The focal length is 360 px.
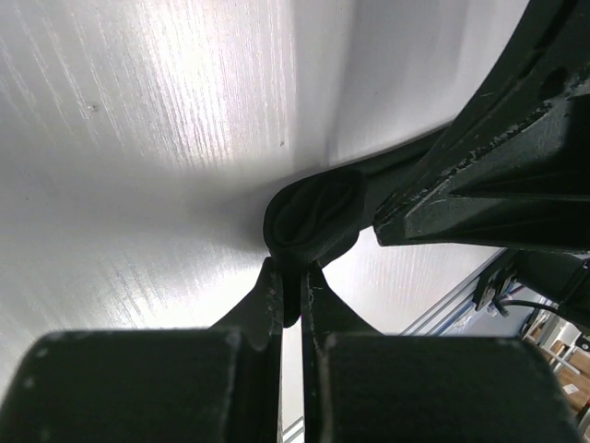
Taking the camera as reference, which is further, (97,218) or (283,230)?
(283,230)

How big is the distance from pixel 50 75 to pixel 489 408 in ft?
0.367

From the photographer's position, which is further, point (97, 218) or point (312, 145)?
point (312, 145)

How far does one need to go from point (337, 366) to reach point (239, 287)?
0.142 metres

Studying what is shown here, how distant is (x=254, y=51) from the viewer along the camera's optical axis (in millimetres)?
121

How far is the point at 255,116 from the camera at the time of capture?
13.3 cm

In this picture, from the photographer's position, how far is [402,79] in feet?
0.578

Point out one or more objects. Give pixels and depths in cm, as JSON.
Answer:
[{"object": "small coil", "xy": [313, 214], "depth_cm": 15.0}]

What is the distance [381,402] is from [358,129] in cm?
15.5

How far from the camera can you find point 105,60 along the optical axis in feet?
0.313

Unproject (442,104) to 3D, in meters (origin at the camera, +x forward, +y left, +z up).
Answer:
(0.209, -0.085, 0.070)

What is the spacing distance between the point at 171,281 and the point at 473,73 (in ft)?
0.673

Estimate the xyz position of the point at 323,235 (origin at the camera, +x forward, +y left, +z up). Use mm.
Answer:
(145, -10, -5)

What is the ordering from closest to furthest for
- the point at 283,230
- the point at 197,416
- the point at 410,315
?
1. the point at 197,416
2. the point at 283,230
3. the point at 410,315

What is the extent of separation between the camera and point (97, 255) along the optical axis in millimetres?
119

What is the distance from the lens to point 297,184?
158 millimetres

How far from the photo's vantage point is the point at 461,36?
190mm

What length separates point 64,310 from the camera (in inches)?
4.74
